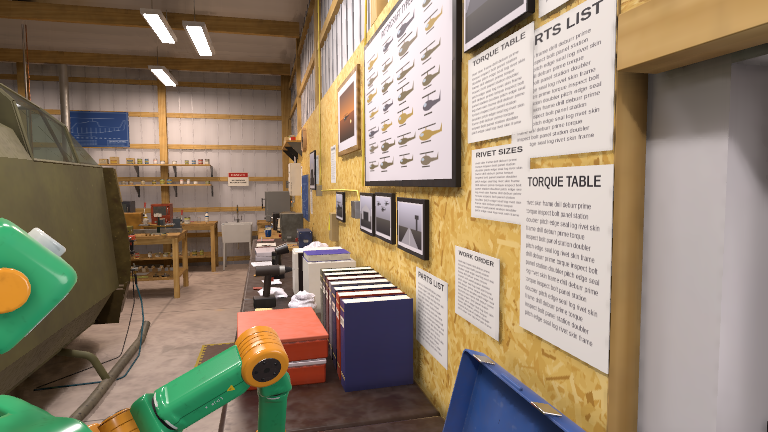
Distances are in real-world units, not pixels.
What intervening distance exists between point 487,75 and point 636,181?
1.607 feet

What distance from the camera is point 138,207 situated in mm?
9206

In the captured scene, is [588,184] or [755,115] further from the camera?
[588,184]

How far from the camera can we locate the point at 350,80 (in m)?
2.75

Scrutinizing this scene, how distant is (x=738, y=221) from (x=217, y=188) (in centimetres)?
969.4

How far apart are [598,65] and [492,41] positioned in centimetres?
39.4

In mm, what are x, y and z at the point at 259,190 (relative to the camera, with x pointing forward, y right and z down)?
(9734, -2531, -518)

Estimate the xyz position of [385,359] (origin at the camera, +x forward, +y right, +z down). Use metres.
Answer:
(1.620, 0.005, 0.486)

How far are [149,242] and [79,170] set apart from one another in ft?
9.55

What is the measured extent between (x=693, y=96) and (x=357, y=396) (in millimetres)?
1280

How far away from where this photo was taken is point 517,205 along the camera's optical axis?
3.284 feet

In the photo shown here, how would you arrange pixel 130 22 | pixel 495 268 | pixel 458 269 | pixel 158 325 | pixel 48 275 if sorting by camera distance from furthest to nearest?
pixel 130 22
pixel 158 325
pixel 458 269
pixel 495 268
pixel 48 275

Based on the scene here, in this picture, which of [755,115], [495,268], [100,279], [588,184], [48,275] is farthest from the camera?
[100,279]

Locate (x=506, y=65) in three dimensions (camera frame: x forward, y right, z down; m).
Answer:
(1.029, 0.263, -0.323)

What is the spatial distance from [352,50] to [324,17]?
1527 millimetres

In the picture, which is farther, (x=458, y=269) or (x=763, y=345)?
(x=458, y=269)

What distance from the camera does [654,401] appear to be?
73.8cm

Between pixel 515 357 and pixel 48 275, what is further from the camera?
pixel 515 357

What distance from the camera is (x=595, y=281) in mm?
766

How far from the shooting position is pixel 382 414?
1.44 m

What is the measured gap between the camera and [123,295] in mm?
4551

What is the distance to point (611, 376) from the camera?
75.0 cm

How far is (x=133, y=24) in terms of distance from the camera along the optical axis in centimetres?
596.9
